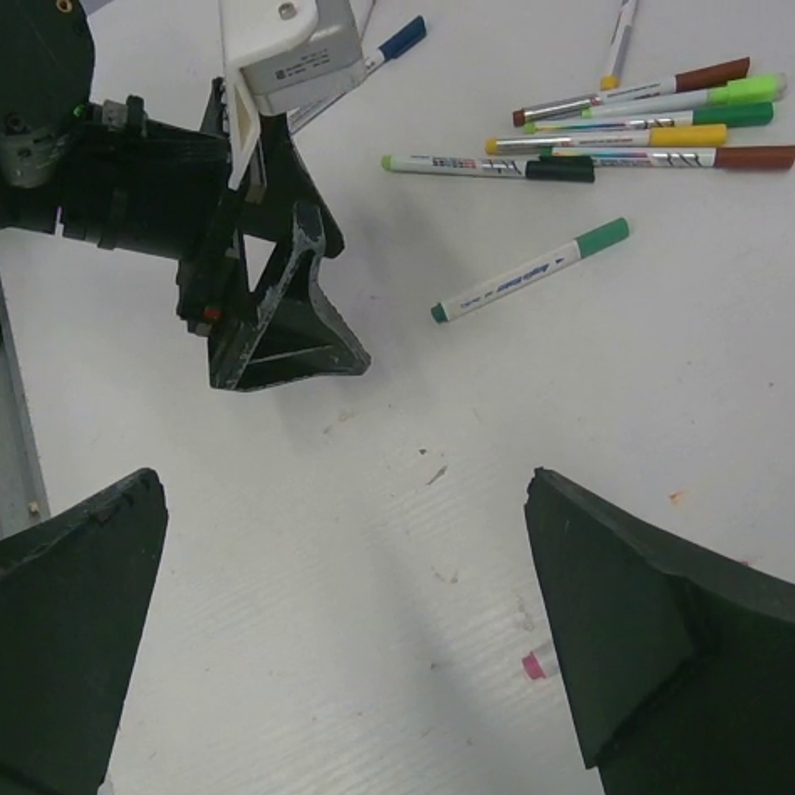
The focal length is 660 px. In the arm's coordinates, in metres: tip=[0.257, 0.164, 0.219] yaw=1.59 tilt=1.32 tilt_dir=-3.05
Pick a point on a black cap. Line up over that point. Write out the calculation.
Black cap: pixel (549, 168)
Going straight down, the gripper lands at: (469, 605)
Gap right in the image ≈ 0.072 m
Gap up in the image ≈ 0.258 m
Image right, in the arm's axes = (cos(yaw), sin(yaw)) = (cos(1.59), sin(1.59)) = (-0.019, 1.000)
Image up, in the arm's axes = (-sin(yaw), cos(yaw)) = (-1.000, -0.019)
Move = gap right · image right + gap up · image up = 0.072 · (-0.019, 1.000) + 0.258 · (-1.000, -0.019) = (-0.259, 0.067) m
Goal = tip + move = (0.257, 0.164) + (-0.259, 0.067) = (-0.002, 0.231) m
Distance to move = √((-0.259)² + 0.067²) = 0.268 m
Already lined up (within 0.02 m)? 0.268 ≥ 0.02, so no
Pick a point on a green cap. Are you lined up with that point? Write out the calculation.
Green cap: pixel (606, 235)
Going straight down, the gripper lands at: (469, 605)
Gap right in the image ≈ 0.097 m
Gap up in the image ≈ 0.201 m
Image right, in the arm's axes = (cos(yaw), sin(yaw)) = (cos(1.59), sin(1.59)) = (-0.019, 1.000)
Image up, in the arm's axes = (-sin(yaw), cos(yaw)) = (-1.000, -0.019)
Move = gap right · image right + gap up · image up = 0.097 · (-0.019, 1.000) + 0.201 · (-1.000, -0.019) = (-0.203, 0.093) m
Goal = tip + move = (0.257, 0.164) + (-0.203, 0.093) = (0.054, 0.257) m
Distance to move = √((-0.203)² + 0.093²) = 0.223 m
Lined up (within 0.02 m)? 0.223 ≥ 0.02, so no
